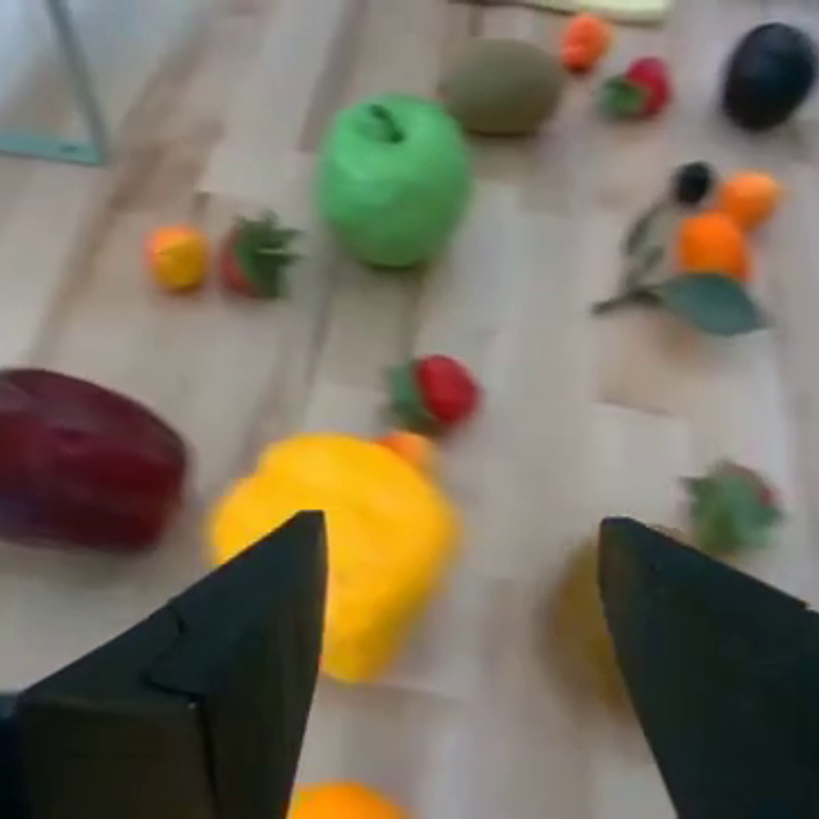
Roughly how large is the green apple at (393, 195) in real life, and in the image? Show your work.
Actual span ≈ 7.9 cm
Endpoints: (393, 96), (393, 267)
Span in the image = 267 - 96 = 171 px
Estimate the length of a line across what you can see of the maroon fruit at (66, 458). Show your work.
Actual span ≈ 5.8 cm
Endpoints: (45, 542), (86, 381)
Span in the image = √((86 - 45)² + (542 - 381)²) = 166 px
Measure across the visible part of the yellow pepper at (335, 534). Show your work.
Actual span ≈ 7.6 cm
Endpoints: (259, 460), (417, 614)
Span in the image = √((417 - 259)² + (614 - 460)²) = 221 px
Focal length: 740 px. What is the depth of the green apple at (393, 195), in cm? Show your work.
Depth = focal length · actual span / span in the image = 740 · 7.9 / 171 = 34.2 cm
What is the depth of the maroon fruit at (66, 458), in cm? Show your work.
Depth = focal length · actual span / span in the image = 740 · 5.8 / 166 = 25.9 cm
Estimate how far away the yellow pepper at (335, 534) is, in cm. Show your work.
Depth = focal length · actual span / span in the image = 740 · 7.6 / 221 = 25.4 cm
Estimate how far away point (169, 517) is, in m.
0.272
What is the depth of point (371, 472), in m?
0.248
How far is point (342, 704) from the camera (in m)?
0.264
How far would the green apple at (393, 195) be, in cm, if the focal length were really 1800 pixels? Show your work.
Depth = focal length · actual span / span in the image = 1800 · 7.9 / 171 = 83.2 cm
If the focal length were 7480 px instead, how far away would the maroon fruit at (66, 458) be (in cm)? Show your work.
Depth = focal length · actual span / span in the image = 7480 · 5.8 / 166 = 261.3 cm
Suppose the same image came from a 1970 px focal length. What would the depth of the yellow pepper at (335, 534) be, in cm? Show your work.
Depth = focal length · actual span / span in the image = 1970 · 7.6 / 221 = 67.7 cm
